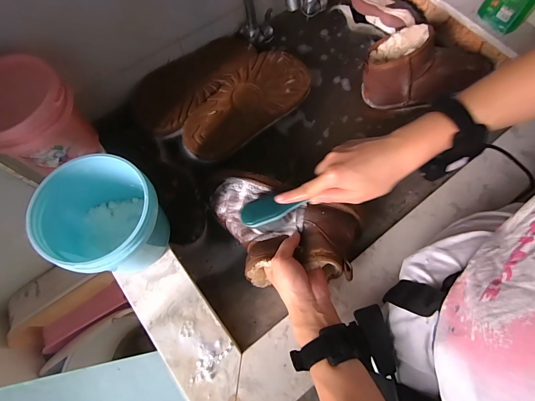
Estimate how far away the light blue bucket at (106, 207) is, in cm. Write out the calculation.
Edges: (25, 222), (169, 223)
Physical size ≈ 16.7 cm
Size in pixels = √((169 − 25)² + (223 − 222)²) = 144 px
Focal length ≈ 310 px
Distance = focal length × physical size ÷ size in pixels = 310 × 16.7 ÷ 144 = 36.0 cm
